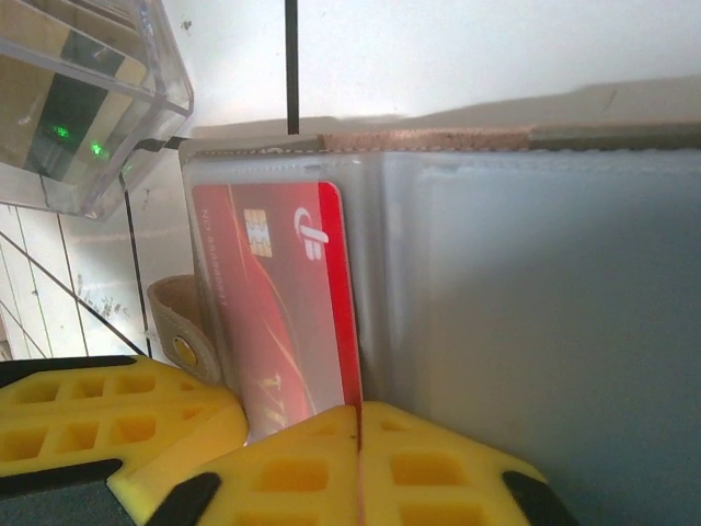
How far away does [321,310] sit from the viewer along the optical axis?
90mm

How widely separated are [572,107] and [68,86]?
0.130m

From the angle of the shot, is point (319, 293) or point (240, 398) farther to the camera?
point (240, 398)

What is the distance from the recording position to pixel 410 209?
7.1cm

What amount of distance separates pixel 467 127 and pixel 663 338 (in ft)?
0.133

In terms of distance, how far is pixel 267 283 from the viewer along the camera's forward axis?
0.100m

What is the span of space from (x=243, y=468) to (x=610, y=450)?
0.053 meters

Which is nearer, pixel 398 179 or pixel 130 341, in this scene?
pixel 398 179

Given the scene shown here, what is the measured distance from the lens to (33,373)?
0.403 ft

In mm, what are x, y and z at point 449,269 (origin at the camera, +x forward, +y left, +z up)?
(70, -16, 0)

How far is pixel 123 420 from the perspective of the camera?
111 mm

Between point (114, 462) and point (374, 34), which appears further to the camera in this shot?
point (114, 462)

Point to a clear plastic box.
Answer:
(89, 98)

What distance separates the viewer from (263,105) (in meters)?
0.101

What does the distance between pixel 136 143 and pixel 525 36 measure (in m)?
0.128

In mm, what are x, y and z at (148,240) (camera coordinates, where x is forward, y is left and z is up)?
(165, 77, 10)

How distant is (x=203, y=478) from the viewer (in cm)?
6.3

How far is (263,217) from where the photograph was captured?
9.4 centimetres
